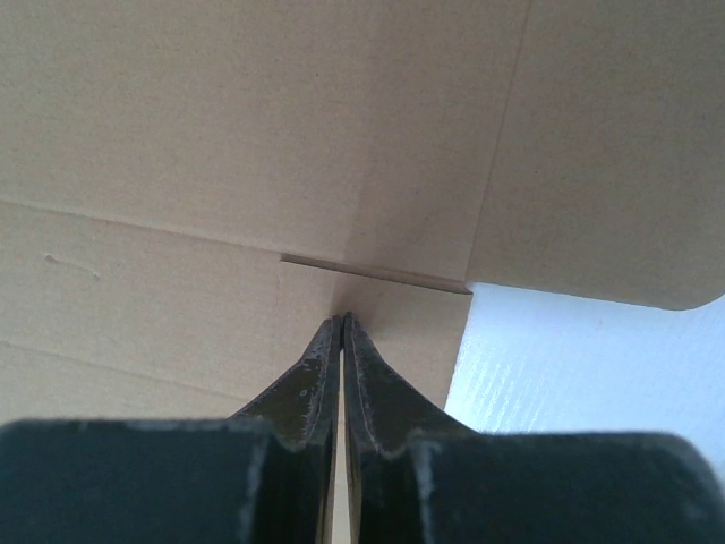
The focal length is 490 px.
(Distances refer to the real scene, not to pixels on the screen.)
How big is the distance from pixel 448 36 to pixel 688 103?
0.185 feet

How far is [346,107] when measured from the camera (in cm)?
12.6

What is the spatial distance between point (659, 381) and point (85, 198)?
184mm

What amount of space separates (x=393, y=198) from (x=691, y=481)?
10.9 centimetres

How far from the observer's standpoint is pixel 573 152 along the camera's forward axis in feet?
0.398

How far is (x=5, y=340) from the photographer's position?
189 mm

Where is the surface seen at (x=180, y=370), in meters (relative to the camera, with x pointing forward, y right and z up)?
(0.178, -0.067, -0.036)

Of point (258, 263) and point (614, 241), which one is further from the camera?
point (258, 263)

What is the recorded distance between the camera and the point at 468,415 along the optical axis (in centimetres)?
16.2

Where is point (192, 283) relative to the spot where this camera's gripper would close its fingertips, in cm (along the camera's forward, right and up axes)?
(1.1, -5.0, 1.3)

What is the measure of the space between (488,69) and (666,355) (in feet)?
0.310

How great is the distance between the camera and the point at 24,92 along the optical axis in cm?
14.0

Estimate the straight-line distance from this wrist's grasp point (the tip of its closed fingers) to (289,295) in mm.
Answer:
20

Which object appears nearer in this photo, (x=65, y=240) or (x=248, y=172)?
(x=248, y=172)

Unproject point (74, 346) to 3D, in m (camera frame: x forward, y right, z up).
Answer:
(0.183, -0.111, -0.029)

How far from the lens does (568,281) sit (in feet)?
0.446

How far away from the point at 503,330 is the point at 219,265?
0.296ft

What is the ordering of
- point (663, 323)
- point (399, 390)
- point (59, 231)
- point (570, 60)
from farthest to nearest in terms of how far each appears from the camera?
point (59, 231) > point (663, 323) > point (570, 60) > point (399, 390)

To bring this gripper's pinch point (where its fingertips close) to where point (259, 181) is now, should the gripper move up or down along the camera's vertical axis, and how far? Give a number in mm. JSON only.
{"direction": "up", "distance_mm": 43}

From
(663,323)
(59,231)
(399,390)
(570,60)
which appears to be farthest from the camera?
(59,231)

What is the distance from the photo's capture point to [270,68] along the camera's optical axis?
125mm

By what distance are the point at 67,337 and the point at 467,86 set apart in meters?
0.167

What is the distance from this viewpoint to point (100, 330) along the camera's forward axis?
0.581 ft

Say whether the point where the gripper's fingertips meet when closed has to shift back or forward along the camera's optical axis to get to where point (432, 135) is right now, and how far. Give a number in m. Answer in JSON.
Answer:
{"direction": "back", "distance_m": 0.024}

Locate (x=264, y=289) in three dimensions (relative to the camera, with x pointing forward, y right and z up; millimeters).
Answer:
(156, -32, -6)

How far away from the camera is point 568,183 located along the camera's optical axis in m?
0.125
